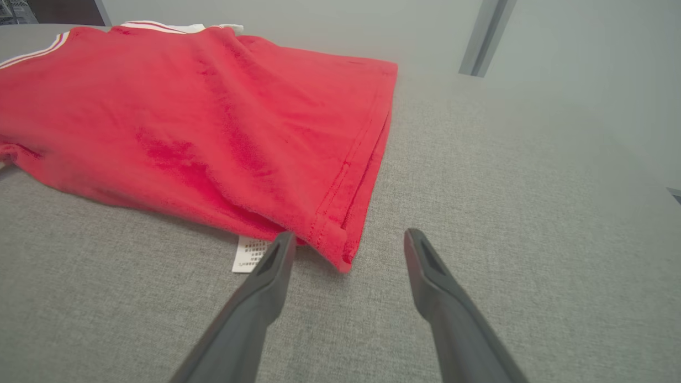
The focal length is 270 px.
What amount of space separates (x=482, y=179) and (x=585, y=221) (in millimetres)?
82

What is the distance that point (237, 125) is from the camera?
0.701 feet

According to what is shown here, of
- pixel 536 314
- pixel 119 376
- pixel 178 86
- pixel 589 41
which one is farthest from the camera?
pixel 589 41

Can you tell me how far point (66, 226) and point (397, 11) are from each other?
2.297 ft

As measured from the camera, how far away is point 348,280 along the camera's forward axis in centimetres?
15.1

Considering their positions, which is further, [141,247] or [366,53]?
[366,53]

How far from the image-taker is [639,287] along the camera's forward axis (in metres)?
0.163

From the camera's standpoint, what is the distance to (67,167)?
178mm

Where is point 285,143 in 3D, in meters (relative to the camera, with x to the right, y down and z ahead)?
(-0.041, -0.035, 0.208)

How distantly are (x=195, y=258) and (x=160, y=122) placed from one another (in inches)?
4.89

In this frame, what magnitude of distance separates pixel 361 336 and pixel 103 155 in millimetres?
208

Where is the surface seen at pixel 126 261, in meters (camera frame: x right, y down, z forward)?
(-0.122, 0.040, 0.151)

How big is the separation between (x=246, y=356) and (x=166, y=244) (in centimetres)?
12.6

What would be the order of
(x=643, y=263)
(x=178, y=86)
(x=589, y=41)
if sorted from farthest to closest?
1. (x=589, y=41)
2. (x=178, y=86)
3. (x=643, y=263)

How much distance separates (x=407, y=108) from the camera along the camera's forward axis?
0.286 m

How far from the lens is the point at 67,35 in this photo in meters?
0.353

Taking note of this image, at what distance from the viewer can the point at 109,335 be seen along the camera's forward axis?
128 mm

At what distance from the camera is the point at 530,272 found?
165mm

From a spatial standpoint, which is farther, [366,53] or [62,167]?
[366,53]

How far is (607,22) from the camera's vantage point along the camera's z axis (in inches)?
22.01

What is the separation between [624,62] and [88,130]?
0.952 meters

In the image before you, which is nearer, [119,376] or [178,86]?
[119,376]

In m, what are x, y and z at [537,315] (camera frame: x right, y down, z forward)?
(0.113, 0.071, 0.146)
